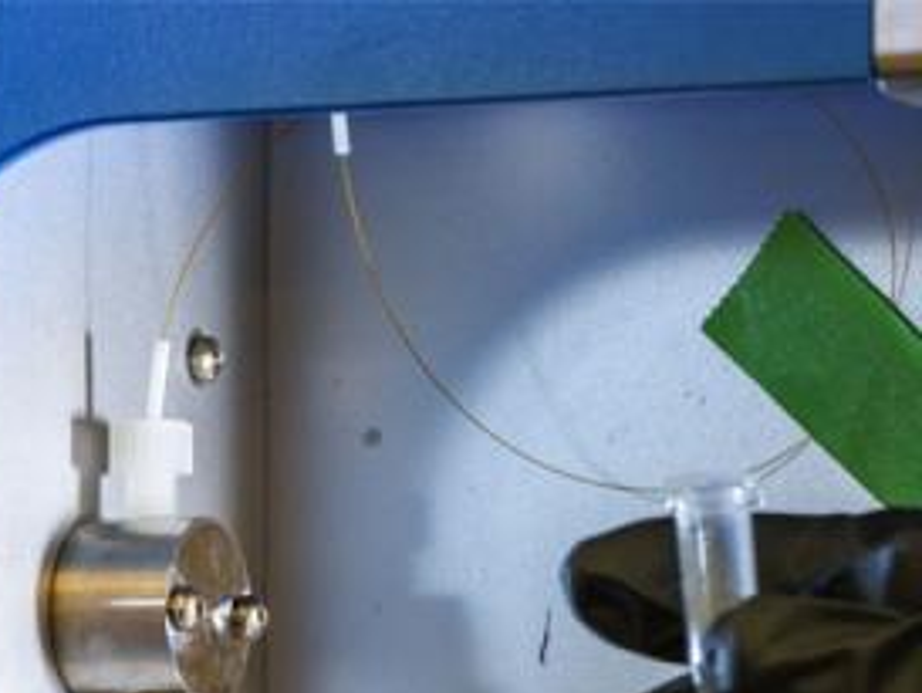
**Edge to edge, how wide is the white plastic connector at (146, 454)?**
12 millimeters

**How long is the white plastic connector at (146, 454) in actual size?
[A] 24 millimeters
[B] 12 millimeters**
A

